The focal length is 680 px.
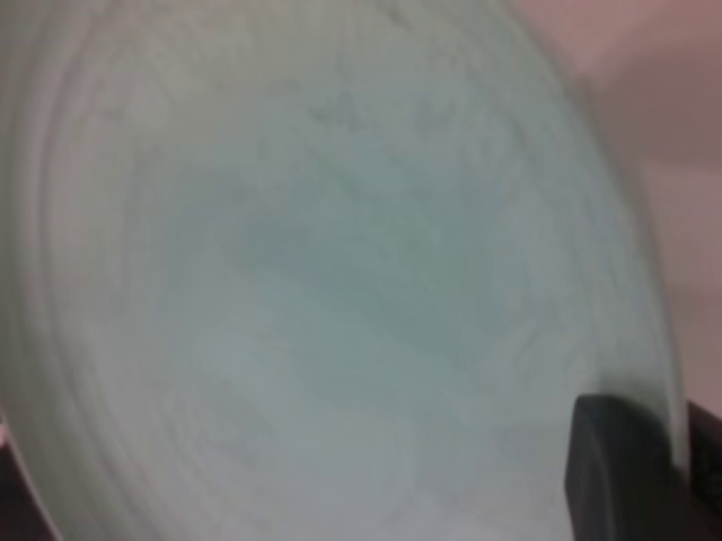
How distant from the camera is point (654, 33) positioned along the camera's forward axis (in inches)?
6.12

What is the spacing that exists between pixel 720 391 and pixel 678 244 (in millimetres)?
34

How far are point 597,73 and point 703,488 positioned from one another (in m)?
0.10

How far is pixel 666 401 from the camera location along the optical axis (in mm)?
111

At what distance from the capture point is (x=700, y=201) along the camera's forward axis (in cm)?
15.3

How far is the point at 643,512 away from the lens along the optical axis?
88mm

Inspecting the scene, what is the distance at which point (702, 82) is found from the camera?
15.0cm

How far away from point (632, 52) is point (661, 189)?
33mm

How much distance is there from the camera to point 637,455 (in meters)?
0.10

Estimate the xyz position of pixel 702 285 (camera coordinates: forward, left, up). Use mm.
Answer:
(154, -77, -2)

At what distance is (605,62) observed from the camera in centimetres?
16.6

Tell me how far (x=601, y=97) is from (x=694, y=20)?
0.03 metres

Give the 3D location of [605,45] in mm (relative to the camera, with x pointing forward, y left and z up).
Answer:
(166, -60, 55)

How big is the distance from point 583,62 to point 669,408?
0.306 feet

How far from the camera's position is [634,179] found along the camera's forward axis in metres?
0.17

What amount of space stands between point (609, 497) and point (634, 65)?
0.359 ft

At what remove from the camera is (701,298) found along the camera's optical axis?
154 millimetres

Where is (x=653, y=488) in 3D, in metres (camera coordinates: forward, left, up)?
(0.093, -0.040, -0.029)
